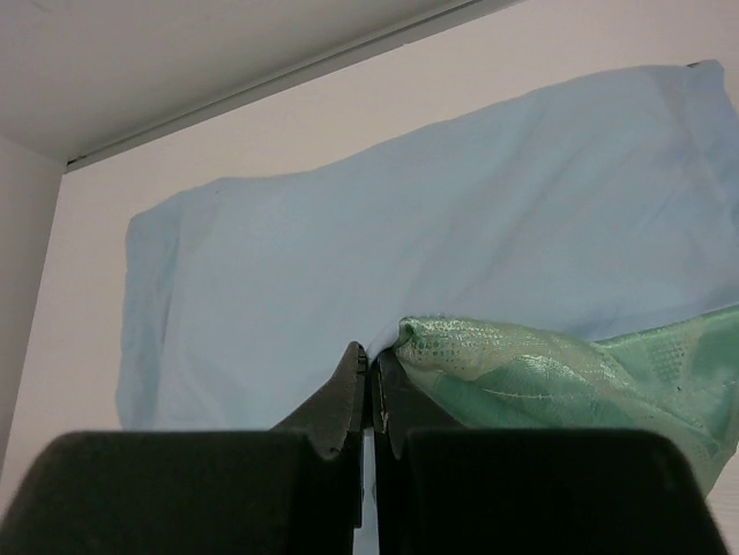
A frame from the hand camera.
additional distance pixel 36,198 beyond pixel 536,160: 44cm
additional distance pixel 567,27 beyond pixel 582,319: 9cm
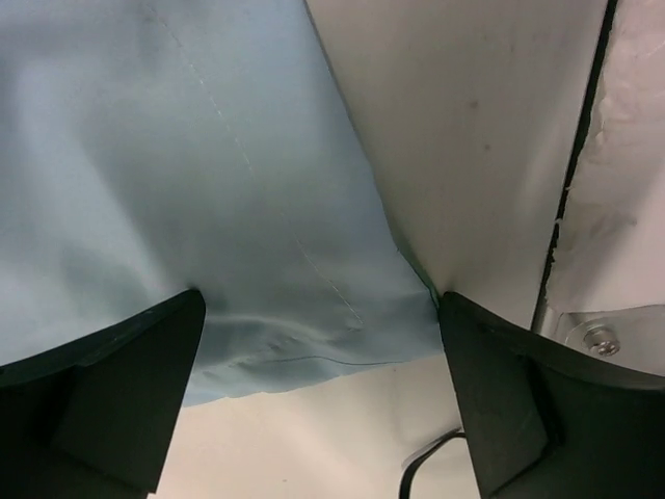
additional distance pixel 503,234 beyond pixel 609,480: 7cm
